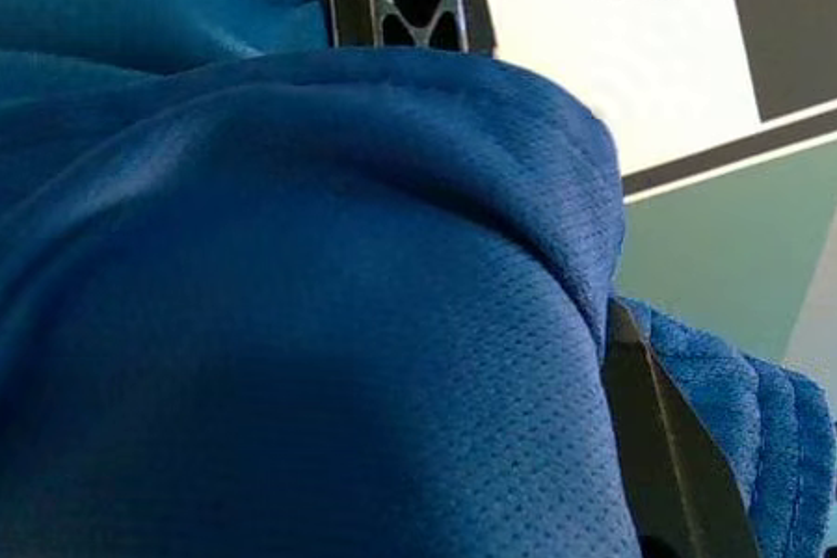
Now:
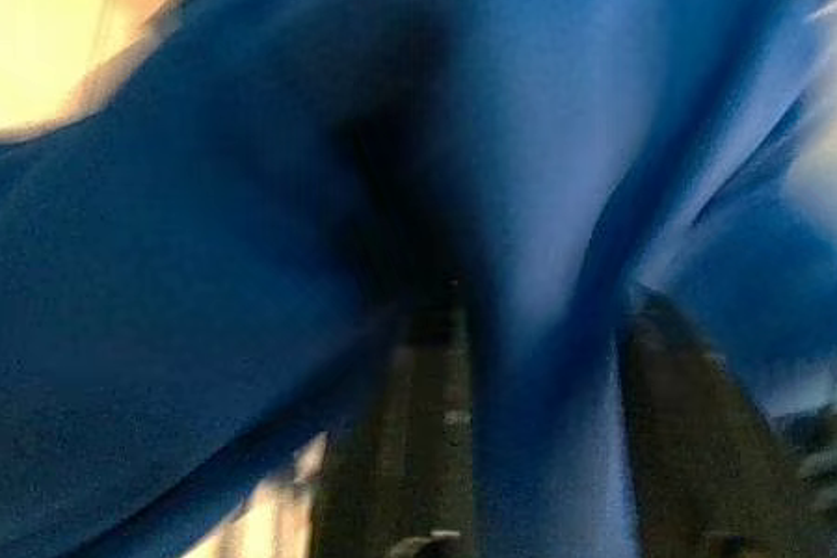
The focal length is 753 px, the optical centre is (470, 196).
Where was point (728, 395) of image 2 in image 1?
on the gripper
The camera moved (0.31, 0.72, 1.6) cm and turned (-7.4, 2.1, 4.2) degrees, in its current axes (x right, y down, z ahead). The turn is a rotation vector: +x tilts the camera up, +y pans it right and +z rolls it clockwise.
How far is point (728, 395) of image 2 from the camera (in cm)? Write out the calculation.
In image 1: it moves with the camera, so can't triangulate
Estimated depth ~ 8.1 cm
